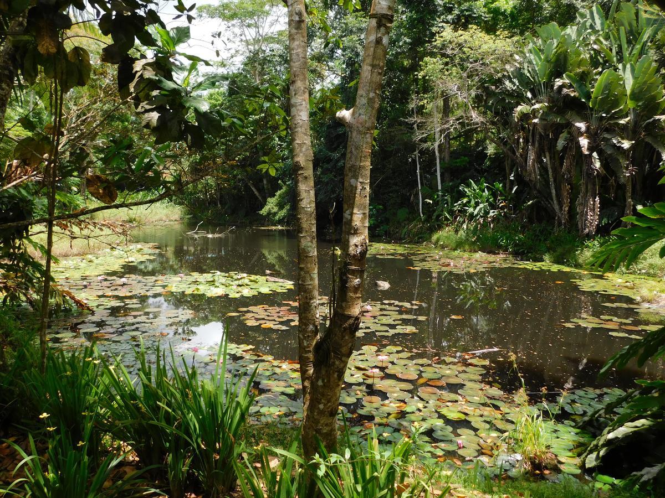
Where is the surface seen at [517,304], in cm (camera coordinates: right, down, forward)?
(278, 84, 644)

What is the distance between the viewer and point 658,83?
7781 millimetres

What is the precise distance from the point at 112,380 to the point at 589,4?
16.4 m

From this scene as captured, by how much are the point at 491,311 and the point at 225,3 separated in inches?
808

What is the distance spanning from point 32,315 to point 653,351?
553 centimetres

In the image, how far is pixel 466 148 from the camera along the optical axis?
1570 centimetres

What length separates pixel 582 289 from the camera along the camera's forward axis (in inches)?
282

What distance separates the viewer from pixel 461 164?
573 inches

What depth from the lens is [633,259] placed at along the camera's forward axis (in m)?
1.84

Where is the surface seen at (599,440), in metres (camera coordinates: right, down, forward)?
(1.50, 1.08, 2.41)

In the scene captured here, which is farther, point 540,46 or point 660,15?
point 540,46

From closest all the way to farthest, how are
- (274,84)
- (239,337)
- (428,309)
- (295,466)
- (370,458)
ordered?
1. (370,458)
2. (295,466)
3. (274,84)
4. (239,337)
5. (428,309)

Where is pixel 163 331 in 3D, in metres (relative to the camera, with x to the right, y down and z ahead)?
(-1.91, 0.93, 4.84)

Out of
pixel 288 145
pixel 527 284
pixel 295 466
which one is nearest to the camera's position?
pixel 295 466

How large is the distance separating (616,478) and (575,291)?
5441 millimetres

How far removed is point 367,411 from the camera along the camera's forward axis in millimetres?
3064

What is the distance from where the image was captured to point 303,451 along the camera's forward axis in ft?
5.22

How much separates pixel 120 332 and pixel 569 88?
1009 cm

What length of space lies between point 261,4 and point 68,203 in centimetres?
1982

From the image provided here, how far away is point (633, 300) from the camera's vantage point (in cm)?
654

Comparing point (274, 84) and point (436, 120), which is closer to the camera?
point (274, 84)

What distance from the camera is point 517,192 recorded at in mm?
12281

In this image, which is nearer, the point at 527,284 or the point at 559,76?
the point at 527,284
